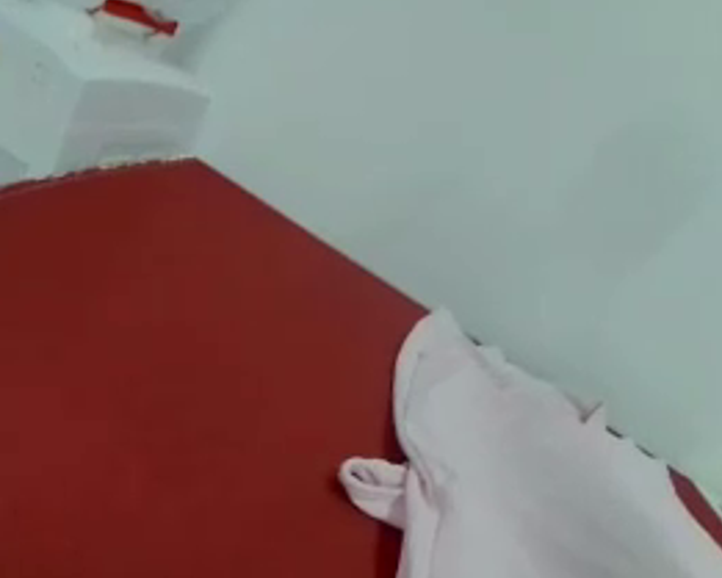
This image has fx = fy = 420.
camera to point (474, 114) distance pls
61.4 cm.
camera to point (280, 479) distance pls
23.8 cm.
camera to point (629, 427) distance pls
70.5 cm.
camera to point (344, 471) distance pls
25.4 cm.
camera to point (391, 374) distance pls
42.3 cm.
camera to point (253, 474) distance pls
23.2 cm.
